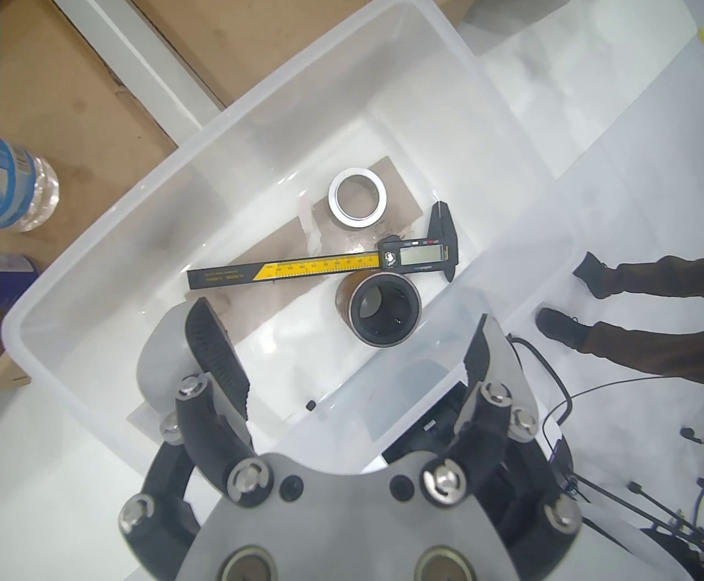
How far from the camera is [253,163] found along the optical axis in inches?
6.87

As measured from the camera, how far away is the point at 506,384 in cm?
8.8

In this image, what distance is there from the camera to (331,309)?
0.240 meters

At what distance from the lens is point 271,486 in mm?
59

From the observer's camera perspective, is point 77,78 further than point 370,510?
Yes

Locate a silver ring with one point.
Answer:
[358,197]

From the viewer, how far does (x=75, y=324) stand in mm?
150

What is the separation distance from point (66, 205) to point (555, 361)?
4.884 feet

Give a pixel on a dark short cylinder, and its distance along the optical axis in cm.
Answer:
(381, 311), 22.4 cm

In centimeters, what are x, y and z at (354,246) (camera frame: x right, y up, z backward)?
(0.9, 4.9, -23.6)

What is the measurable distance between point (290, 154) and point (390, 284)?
127 mm

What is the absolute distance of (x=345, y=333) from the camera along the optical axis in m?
0.244

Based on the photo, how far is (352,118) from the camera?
0.224 meters

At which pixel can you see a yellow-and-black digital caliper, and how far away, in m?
(331, 264), 0.228 m

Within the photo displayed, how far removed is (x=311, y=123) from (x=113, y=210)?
136 mm

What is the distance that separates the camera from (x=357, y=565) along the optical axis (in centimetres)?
4.7

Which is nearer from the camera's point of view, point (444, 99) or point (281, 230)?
point (444, 99)

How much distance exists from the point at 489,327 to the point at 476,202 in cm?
15.4

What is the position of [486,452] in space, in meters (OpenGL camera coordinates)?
(0.037, -0.040, -0.068)

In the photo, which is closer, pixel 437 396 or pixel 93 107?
pixel 437 396
